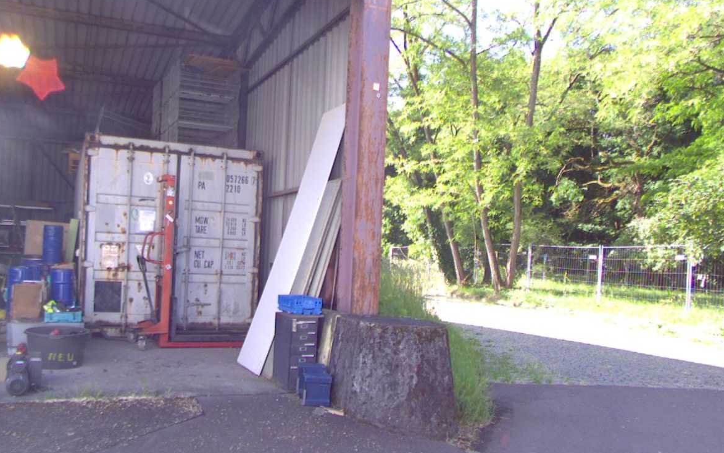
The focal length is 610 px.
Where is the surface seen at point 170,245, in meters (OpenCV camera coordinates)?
(-2.37, 0.23, 7.34)

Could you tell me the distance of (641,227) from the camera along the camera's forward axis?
3901 centimetres

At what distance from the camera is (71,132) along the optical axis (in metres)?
17.2

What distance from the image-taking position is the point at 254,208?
8.62 meters

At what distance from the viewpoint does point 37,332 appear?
19.7 ft

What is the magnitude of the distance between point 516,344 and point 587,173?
42660 millimetres

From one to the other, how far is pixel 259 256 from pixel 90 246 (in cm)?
268

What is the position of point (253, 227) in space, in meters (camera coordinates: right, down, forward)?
(-1.54, 0.01, 8.61)

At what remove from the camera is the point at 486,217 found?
2360 cm

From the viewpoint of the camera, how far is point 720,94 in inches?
802

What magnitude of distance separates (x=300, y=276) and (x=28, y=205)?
13.2 meters

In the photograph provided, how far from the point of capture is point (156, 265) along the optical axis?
24.7 ft

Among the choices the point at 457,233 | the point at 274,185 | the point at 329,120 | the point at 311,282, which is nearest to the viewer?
the point at 311,282

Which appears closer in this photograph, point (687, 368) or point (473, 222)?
point (687, 368)

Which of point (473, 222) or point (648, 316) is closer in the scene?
point (648, 316)

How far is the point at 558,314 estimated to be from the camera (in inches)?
701

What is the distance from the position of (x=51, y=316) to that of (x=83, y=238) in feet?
4.46

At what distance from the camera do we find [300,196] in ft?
23.3

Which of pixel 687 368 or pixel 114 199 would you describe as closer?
pixel 114 199

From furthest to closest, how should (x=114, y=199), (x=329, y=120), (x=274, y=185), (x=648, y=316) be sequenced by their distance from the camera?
1. (x=648, y=316)
2. (x=274, y=185)
3. (x=114, y=199)
4. (x=329, y=120)

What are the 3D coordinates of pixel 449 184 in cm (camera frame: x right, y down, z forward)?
(332, -154, 2467)

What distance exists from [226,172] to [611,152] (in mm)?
42746

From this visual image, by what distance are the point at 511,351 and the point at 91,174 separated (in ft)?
22.9
